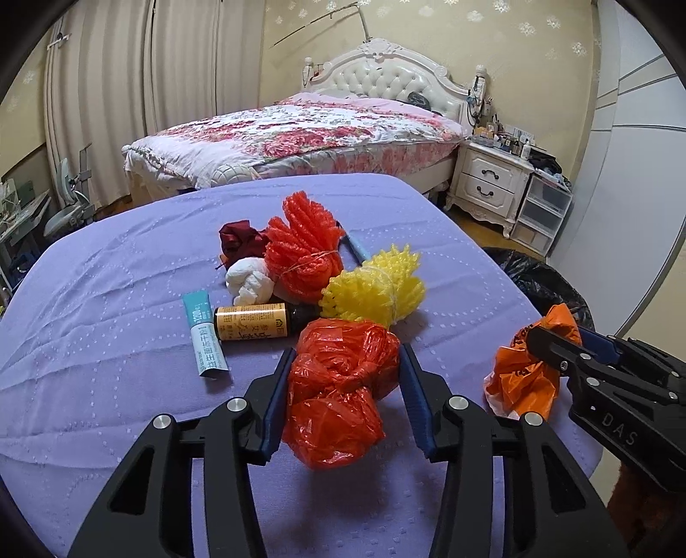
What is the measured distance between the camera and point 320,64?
6.731ft

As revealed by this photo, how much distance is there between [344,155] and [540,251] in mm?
1617

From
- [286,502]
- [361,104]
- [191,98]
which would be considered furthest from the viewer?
[191,98]

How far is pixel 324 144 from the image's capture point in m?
0.69

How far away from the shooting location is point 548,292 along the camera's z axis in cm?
39.1

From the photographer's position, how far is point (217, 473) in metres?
0.04

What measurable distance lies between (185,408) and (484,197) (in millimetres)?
1909

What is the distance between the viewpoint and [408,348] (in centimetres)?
10.9

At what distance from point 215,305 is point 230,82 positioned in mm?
3161

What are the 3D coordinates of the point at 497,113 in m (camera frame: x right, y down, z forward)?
(1.182, -1.370, 1.474)

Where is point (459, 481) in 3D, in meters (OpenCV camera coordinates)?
(0.026, 0.044, 0.044)

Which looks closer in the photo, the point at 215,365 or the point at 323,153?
the point at 215,365

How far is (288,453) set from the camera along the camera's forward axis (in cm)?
12.4

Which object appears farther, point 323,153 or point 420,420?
point 323,153

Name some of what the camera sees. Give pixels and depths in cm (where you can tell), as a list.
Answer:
- small brown bottle (253,321): 16.7 cm
- purple table (107,300)
- yellow foam net (373,291)
- teal tube (204,339): 16.0 cm
- red-orange foam net (305,257)
- crumpled red plastic bag (343,386): 9.4 cm

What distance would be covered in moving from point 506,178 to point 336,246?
5.757ft

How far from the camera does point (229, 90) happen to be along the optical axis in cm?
208.9

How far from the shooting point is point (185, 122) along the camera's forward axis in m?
1.94
